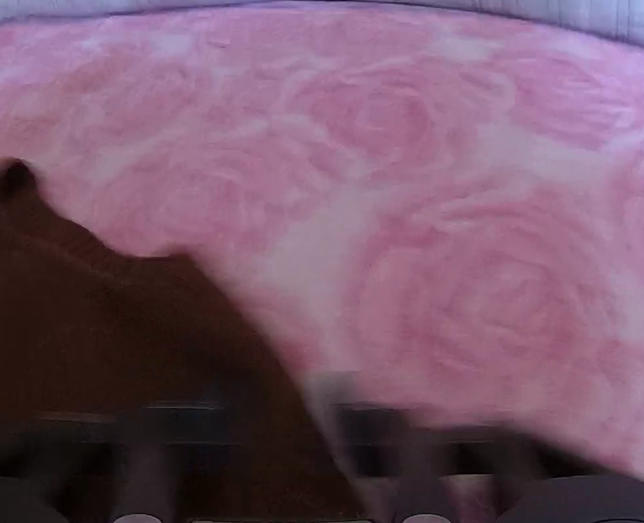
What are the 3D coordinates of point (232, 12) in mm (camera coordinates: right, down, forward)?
(-79, -230, 409)

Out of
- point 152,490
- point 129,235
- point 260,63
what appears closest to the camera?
point 152,490

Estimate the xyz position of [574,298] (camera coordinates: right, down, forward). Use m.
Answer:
(0.083, 0.012, 0.147)

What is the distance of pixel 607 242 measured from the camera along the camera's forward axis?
0.529 ft

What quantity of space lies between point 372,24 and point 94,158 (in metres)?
0.216

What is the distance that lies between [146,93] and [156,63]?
5.8 cm

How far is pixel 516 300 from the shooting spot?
15.0 cm

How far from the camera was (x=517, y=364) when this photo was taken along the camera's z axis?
13.3 centimetres

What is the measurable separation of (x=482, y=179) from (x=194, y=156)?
0.135 metres

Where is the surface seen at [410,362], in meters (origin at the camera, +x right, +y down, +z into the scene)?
(0.026, 0.029, 0.140)

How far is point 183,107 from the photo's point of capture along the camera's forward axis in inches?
10.79

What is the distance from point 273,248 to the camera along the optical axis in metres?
0.179

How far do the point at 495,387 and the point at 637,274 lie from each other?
0.073 m

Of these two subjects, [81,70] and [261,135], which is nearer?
[261,135]

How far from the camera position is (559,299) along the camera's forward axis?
14.7 cm

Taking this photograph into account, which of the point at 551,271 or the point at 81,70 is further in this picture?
the point at 81,70

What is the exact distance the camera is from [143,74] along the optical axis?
328 mm

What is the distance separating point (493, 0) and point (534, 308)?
0.889ft

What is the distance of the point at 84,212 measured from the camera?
21.1 cm

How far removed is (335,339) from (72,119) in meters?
0.257

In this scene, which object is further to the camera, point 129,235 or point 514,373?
point 129,235

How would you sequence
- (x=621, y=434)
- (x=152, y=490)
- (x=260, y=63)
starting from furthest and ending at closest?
1. (x=260, y=63)
2. (x=621, y=434)
3. (x=152, y=490)

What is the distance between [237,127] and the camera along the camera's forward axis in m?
0.246
